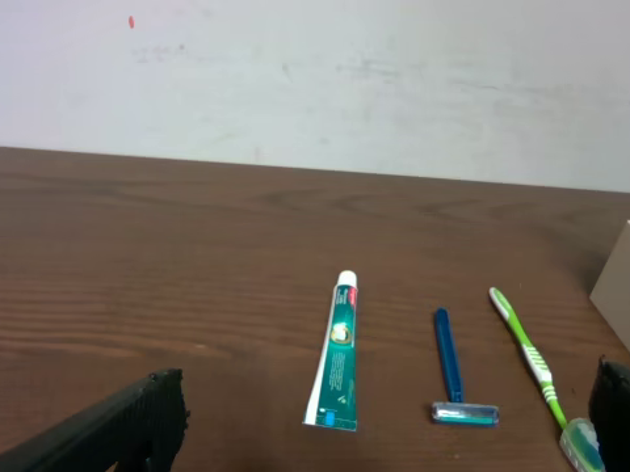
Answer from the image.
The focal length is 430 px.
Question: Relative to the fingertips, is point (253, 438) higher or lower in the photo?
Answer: lower

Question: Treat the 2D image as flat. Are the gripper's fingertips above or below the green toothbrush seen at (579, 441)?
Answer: above

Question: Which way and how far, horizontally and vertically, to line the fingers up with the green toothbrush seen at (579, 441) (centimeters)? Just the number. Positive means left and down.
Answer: -12.5, +15.9

